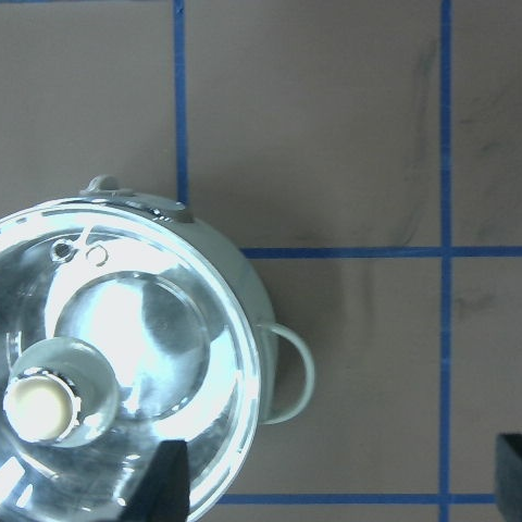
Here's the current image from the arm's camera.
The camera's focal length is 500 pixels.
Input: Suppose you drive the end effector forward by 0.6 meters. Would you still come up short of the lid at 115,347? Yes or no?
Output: no
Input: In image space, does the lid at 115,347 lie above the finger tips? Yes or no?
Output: yes
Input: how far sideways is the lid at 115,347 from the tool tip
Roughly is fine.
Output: 16 centimeters to the left
